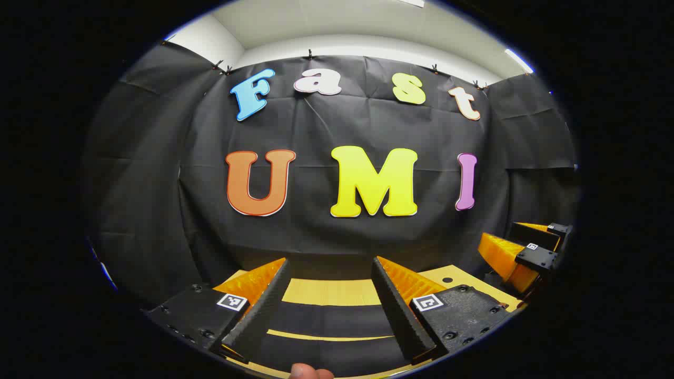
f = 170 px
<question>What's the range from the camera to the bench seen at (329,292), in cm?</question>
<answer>Around 50.2 cm.</answer>
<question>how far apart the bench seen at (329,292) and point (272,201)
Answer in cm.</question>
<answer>Around 42.4 cm.</answer>
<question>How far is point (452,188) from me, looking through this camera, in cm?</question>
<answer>Around 57.5 cm.</answer>
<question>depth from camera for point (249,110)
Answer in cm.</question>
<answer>Around 58.7 cm.</answer>
